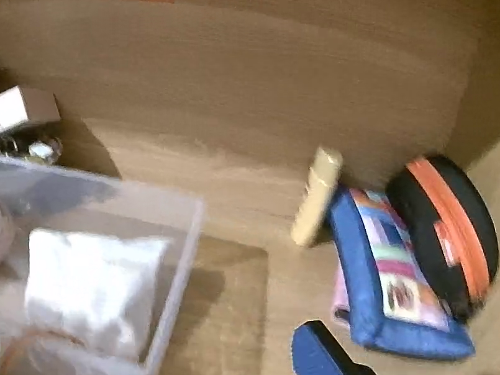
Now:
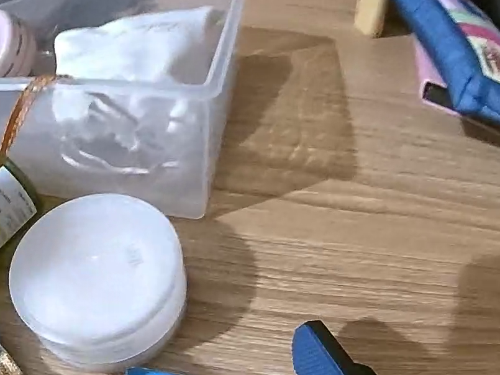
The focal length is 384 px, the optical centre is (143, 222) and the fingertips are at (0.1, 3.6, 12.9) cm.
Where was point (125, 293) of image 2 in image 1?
out of view
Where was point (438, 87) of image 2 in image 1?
[346, 313]
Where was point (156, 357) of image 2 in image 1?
out of view
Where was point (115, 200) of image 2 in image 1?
out of view
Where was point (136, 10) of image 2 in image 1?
[104, 218]
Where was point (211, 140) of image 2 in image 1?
out of view
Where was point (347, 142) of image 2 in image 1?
[256, 365]
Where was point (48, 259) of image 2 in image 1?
out of view
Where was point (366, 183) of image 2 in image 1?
out of view
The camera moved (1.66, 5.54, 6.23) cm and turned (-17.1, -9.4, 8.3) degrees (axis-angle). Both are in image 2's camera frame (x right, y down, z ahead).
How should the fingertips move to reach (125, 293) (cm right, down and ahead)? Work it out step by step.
In image 1: out of view, so can't triangulate
Estimated depth ≈ 12.4 cm
Right of the camera = (x − centre x) × depth ÷ focal length = (125 − 143) × 12.4 ÷ 384 = -0.6 cm
Down from the camera = (y − centre y) × depth ÷ focal length = (293 − 222) × 12.4 ÷ 384 = 2.3 cm
From the fingertips = (right, down, depth) − fingertips = (-0.6, 2.3, 12.4) − (0.1, 3.6, 12.9) = (-0.7, -1.3, -0.5) cm
Would the fingertips close on that exact spot? maybe
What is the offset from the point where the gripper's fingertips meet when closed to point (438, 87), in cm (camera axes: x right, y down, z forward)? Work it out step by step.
In image 1: (346, 313)
Lens distortion: too large to triangulate
Estimated depth ≈ 19.0 cm
Right of the camera ≈ 20.0 cm
Down from the camera ≈ -9.1 cm
From the fingertips = (right, down, depth) − fingertips = (20.0, -9.1, 19.0) − (0.1, 3.6, 12.9) = (19.9, -12.7, 6.1) cm
Would the fingertips close on that exact spot? no
